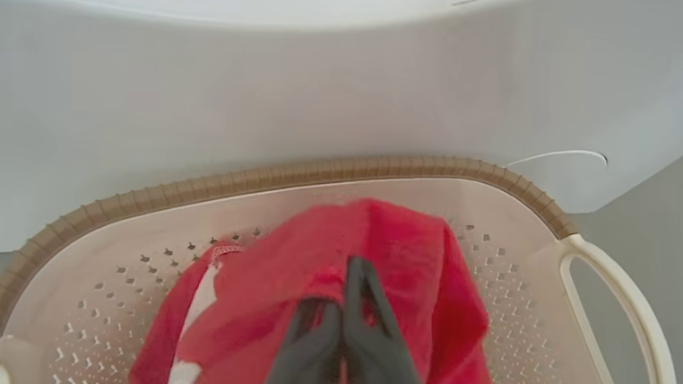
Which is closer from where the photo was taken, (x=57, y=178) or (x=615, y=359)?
(x=57, y=178)

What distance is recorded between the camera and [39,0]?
4.73 inches

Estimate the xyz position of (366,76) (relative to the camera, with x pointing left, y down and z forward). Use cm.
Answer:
(-1.0, -4.3, 16.3)

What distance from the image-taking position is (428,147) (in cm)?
21.6

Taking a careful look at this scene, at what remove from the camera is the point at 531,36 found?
158mm

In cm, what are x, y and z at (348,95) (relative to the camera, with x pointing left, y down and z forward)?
(-0.3, -3.8, 17.1)

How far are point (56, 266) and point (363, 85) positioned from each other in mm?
151

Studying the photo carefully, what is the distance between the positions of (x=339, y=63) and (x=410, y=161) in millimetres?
83

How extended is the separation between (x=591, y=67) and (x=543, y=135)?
0.051 m

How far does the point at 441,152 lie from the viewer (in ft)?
0.733

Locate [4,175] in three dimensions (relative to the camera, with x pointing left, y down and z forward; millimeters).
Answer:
(135, -7, 176)

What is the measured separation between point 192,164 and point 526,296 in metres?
0.186

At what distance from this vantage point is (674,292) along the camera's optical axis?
35.1 cm

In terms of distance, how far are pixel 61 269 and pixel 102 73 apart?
97 mm

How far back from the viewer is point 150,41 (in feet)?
0.443

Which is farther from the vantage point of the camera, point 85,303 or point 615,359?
point 615,359

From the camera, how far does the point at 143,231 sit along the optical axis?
0.201 m

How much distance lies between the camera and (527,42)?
161 mm

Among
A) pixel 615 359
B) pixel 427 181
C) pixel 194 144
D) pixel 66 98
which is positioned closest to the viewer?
pixel 66 98

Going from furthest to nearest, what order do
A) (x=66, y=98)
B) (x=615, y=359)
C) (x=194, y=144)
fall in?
(x=615, y=359)
(x=194, y=144)
(x=66, y=98)

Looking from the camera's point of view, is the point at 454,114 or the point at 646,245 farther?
the point at 646,245

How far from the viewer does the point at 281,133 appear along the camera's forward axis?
0.186 metres

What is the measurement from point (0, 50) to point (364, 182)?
150 mm
